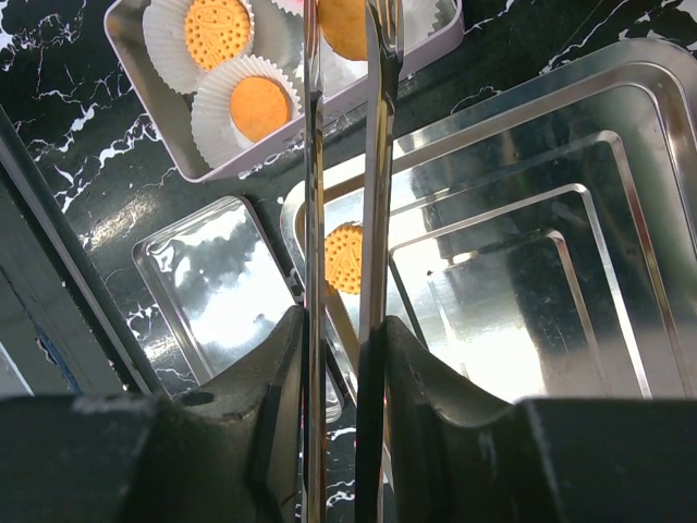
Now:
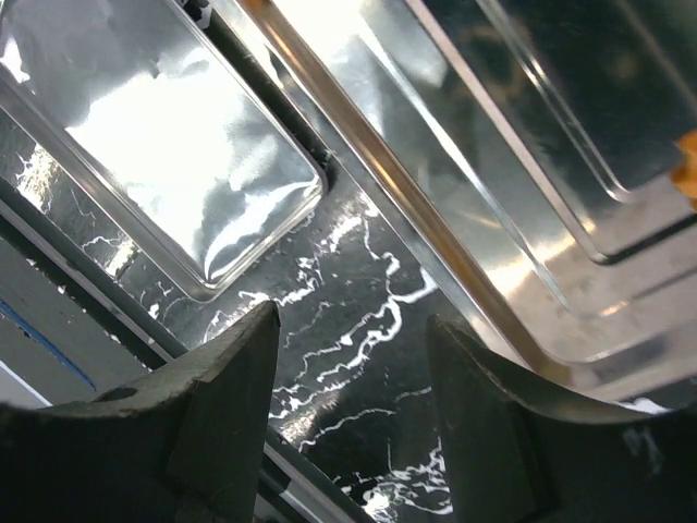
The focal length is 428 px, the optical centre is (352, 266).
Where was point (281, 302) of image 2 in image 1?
hidden
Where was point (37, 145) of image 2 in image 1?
[155, 304]
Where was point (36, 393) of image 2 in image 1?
hidden
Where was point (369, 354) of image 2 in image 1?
[334, 504]
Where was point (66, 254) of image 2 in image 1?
[140, 367]
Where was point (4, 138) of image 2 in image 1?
[133, 290]
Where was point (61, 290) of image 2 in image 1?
[125, 387]
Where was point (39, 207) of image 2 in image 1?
[136, 335]
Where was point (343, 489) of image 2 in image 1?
out of view
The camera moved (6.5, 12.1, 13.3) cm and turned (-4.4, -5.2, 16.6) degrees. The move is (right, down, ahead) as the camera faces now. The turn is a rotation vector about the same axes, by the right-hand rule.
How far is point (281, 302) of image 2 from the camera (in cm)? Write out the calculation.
Match in image 1: hidden, so can't triangulate
Estimated depth: about 25.7 cm
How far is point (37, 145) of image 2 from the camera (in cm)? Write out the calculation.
Match in image 1: (155, 304)
Lens distortion: small
With the camera's turn undone = (155, 304) rotated by (4.4, 5.2, -16.6) degrees = (215, 318)
Disparity in x = 215 - 37 = 178 px
Pixels from centre = 215 - 352 = -137 px
Depth = (focal length * move right - pixels from centre * move ahead) / disparity = (428 * 6.5 - (-137) * 13.3) / 178 = (2782 - (-1822.1)) / 178 = 4604.1 / 178 = 25.9 cm
